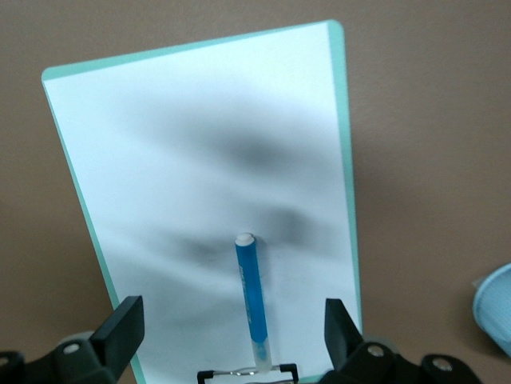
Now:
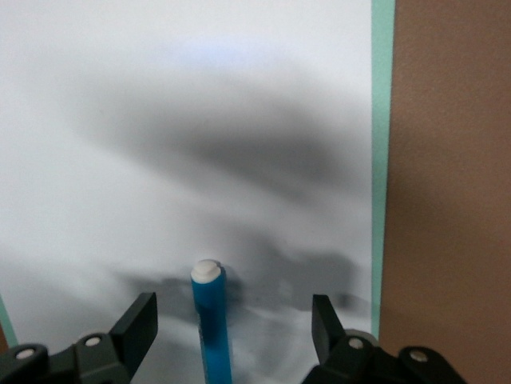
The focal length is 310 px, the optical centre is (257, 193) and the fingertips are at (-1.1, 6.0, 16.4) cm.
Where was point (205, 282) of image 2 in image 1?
[246, 246]
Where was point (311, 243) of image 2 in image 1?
[310, 215]
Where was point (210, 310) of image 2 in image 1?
[249, 264]
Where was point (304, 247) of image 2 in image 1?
[305, 219]
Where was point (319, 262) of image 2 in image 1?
[316, 228]
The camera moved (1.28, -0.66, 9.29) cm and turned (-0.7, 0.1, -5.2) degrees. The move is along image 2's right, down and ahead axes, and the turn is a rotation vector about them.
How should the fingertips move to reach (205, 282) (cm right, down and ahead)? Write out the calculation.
In image 1: (246, 246)
Lens distortion: small
Without the rotation = (246, 246) rotated by (0.7, -0.1, 5.2) degrees = (241, 241)
Disparity in y = 241 - 282 = -41 px
Pixels from centre = 241 - 193 = 48 px
Depth = (focal length · move down - pixels from centre · move ahead) / disparity = (310 · (-0.66) - 48 · 9.29) / (-41) = (-204.6 - 445.92) / (-41) = -650.52 / (-41) = 15.9 cm
Right of the camera = (x - centre x) · depth / focal length = (205 - 257) · 15.9 / 310 = -2.7 cm
Down from the camera = (y - centre y) · depth / focal length = (282 - 193) · 15.9 / 310 = 4.6 cm
From the fingertips = (right, down, depth) - fingertips = (-2.7, 4.6, 15.9) - (-1.1, 6.0, 16.4) = (-1.6, -1.4, -0.5) cm
Between the fingers? maybe
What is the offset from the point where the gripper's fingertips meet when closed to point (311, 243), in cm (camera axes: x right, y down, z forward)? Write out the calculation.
In image 1: (310, 215)
Lens distortion: small
Without the rotation = (310, 215) rotated by (0.7, -0.1, 5.2) degrees = (307, 216)
Disparity in y = 216 - 243 = -27 px
Pixels from centre = 216 - 193 = 23 px
Depth = (focal length · move down - pixels from centre · move ahead) / disparity = (310 · (-0.66) - 23 · 9.29) / (-27) = (-204.6 - 213.67) / (-27) = -418.27 / (-27) = 15.5 cm
Right of the camera = (x - centre x) · depth / focal length = (311 - 257) · 15.5 / 310 = 2.7 cm
Down from the camera = (y - centre y) · depth / focal length = (243 - 193) · 15.5 / 310 = 2.5 cm
From the fingertips = (right, down, depth) - fingertips = (2.7, 2.5, 15.5) - (-1.1, 6.0, 16.4) = (3.8, -3.5, -0.9) cm
Between the fingers? no
